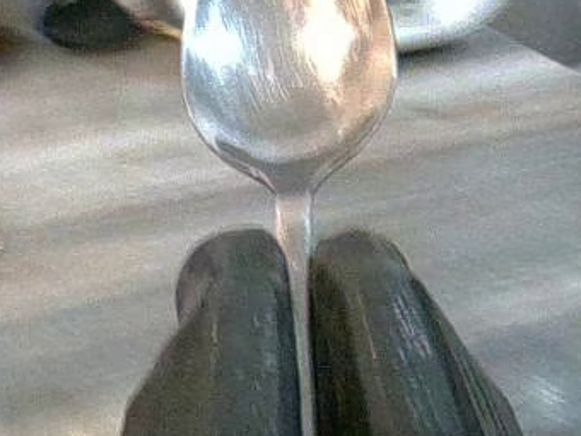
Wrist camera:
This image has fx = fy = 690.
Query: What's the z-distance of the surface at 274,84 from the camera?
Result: 123 millimeters.
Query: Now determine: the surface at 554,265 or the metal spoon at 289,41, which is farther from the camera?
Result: The surface at 554,265.
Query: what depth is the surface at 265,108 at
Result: 123 millimeters.
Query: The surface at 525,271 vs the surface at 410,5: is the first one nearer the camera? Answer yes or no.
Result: Yes.
